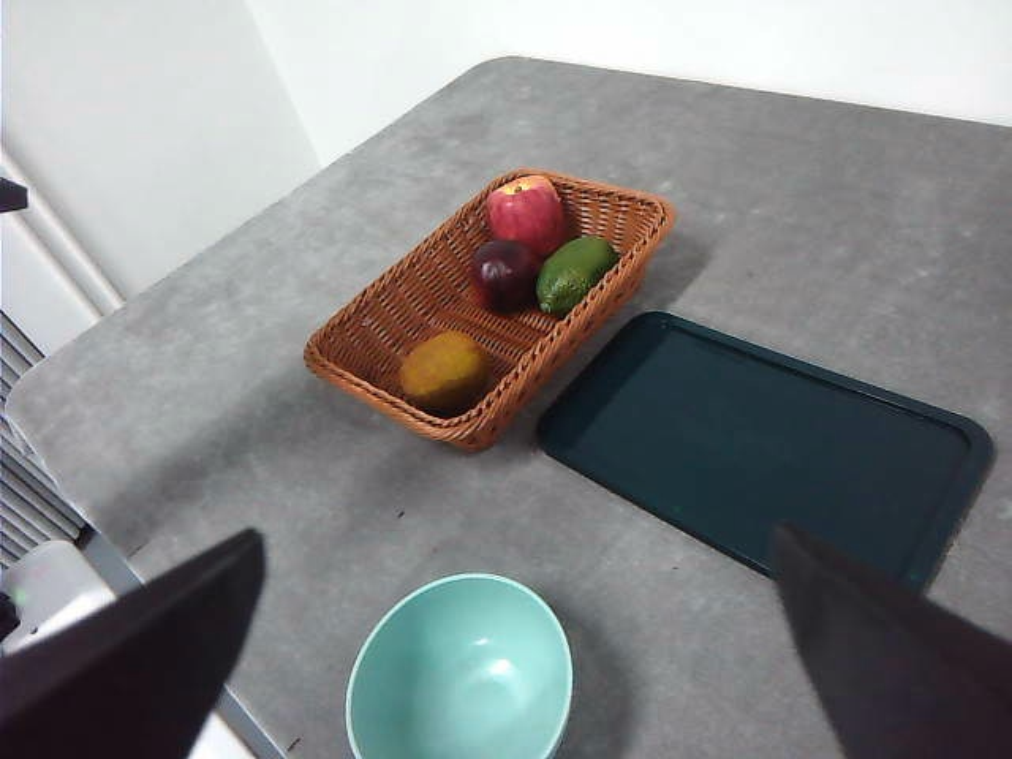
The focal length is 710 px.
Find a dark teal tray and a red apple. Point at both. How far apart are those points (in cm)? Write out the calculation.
Dark teal tray: pixel (721, 434), depth ≈ 49.8 cm
Red apple: pixel (525, 206), depth ≈ 61.6 cm
Difference in the image plane ≈ 23.2 cm
Depth difference = 61.6 - 49.8 = 11.8 cm
Straight-line distance = sqrt(difference in the image plane^2 + depth difference^2) = sqrt(23.2^2 + 11.8^2) = 26.0 cm
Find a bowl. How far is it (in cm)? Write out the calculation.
Pixel: (462, 672)
Edge pixels: (354, 666), (571, 666)
Apparent size = 571 - 354 = 217 px
True size ≈ 11.9 cm
Depth = focal length * true size / apparent size = 710 * 11.9 / 217 = 38.9 cm
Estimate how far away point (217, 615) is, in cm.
10.6
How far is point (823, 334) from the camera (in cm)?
54.3
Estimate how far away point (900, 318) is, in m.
0.54
